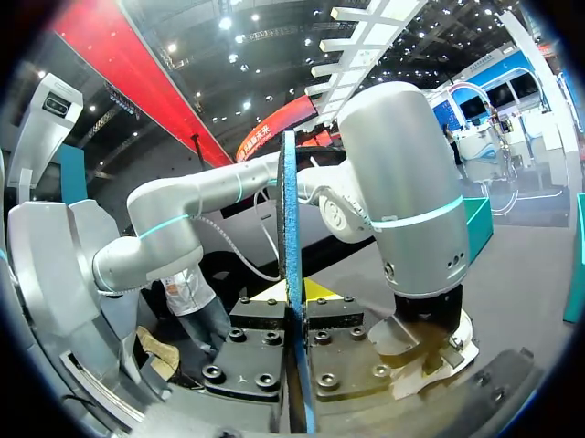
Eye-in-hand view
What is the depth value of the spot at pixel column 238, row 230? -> 251.6 cm
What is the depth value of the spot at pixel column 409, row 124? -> 11.5 cm
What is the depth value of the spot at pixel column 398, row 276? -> 14.5 cm
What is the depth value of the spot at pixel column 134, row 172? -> 511.7 cm
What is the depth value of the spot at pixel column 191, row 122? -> 510.0 cm
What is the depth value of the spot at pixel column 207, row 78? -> 416.8 cm
